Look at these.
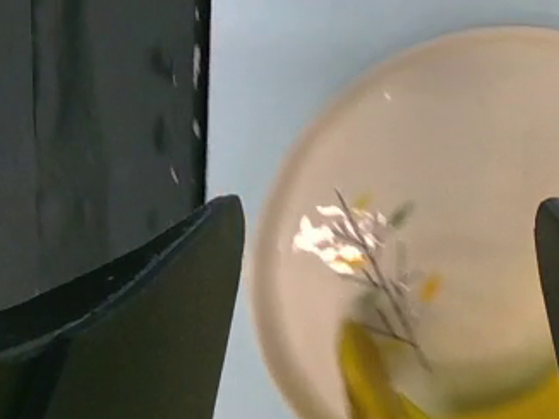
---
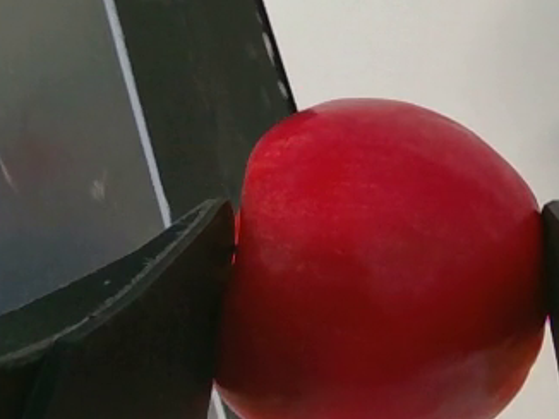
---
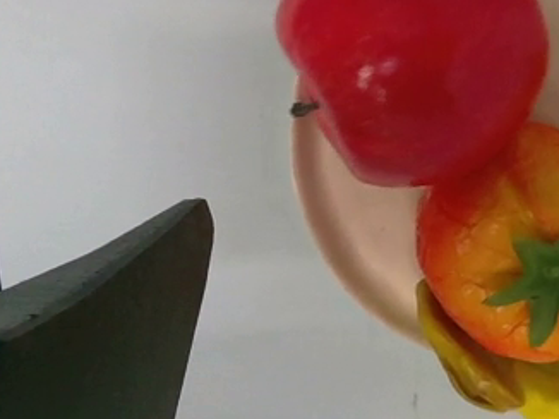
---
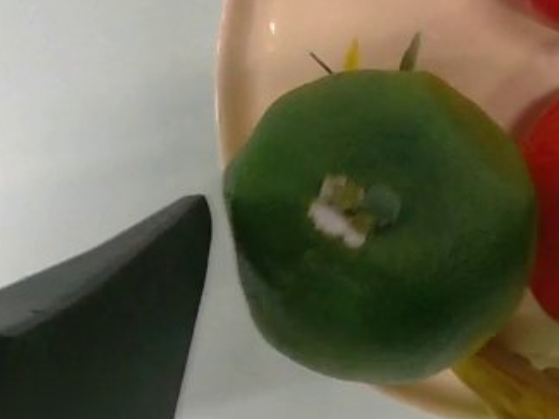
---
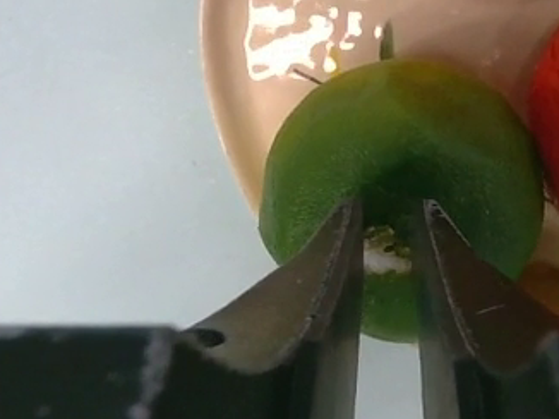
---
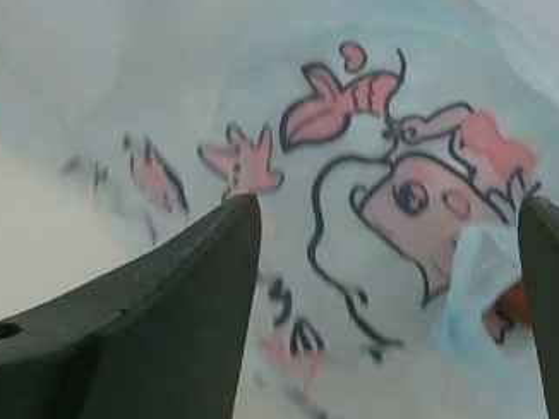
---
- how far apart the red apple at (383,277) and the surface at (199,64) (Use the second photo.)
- ~324 millimetres
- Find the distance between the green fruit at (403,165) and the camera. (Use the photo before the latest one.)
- ~159 millimetres
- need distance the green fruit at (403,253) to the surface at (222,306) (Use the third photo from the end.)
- ~95 millimetres
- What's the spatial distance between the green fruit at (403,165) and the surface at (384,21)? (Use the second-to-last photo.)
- ~73 millimetres
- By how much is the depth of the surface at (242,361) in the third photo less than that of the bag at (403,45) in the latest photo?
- 173 millimetres
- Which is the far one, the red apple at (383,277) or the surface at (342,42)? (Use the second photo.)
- the surface at (342,42)
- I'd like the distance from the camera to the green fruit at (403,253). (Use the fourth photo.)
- ~134 millimetres
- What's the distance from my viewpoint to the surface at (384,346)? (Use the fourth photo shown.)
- ~139 millimetres
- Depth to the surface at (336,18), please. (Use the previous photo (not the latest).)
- ~214 millimetres
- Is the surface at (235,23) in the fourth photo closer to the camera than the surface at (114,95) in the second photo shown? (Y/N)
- Y
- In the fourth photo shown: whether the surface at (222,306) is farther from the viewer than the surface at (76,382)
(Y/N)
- Y
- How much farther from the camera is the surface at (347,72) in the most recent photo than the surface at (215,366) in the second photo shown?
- 330 millimetres
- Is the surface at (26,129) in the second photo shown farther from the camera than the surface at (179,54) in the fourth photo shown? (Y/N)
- Y
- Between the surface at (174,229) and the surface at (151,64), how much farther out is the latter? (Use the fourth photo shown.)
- ~67 millimetres
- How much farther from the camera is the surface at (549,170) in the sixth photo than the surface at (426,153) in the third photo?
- 274 millimetres
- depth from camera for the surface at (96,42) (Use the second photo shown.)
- ~490 millimetres
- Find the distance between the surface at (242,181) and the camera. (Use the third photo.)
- ~268 millimetres
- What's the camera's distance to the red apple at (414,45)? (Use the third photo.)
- ~166 millimetres
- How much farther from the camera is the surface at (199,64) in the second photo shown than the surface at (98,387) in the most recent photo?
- 337 millimetres
